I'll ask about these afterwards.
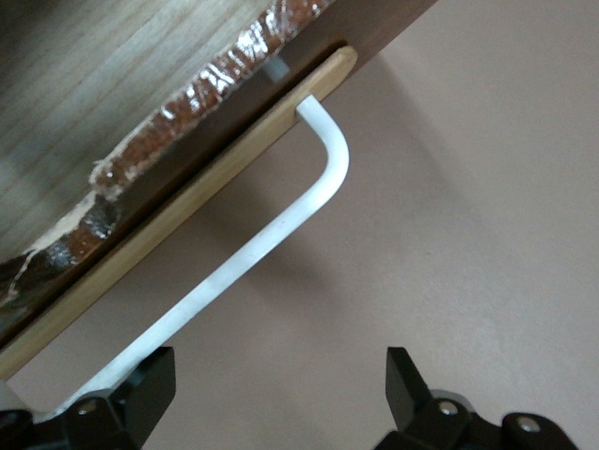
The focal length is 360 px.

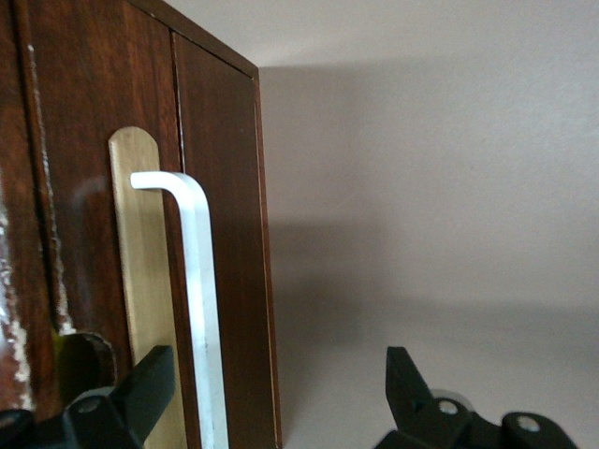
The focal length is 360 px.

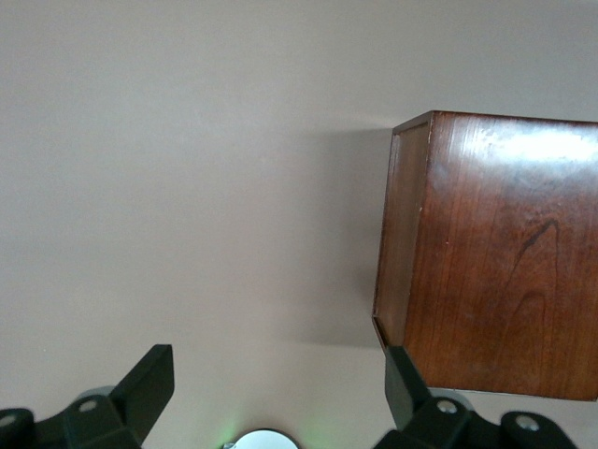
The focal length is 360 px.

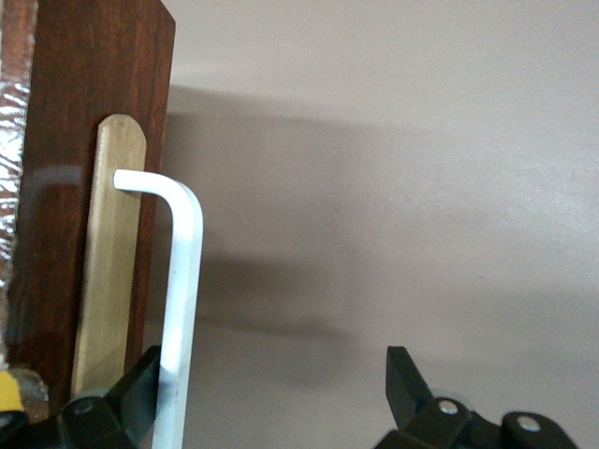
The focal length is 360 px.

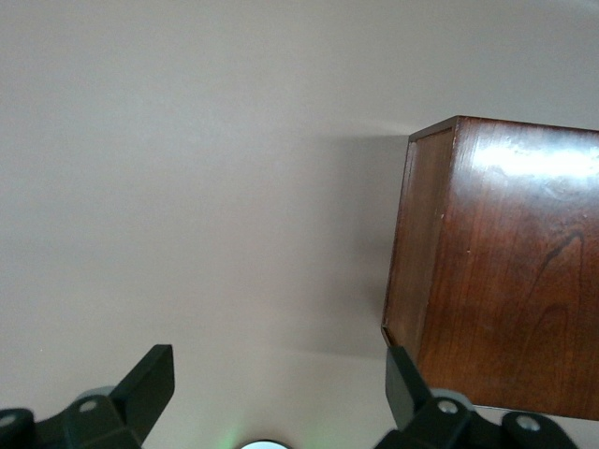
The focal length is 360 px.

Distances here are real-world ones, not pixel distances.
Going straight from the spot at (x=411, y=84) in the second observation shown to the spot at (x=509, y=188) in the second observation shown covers 10 centimetres.
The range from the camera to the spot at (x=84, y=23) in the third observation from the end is 60 centimetres.
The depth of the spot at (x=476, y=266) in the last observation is 42 centimetres.
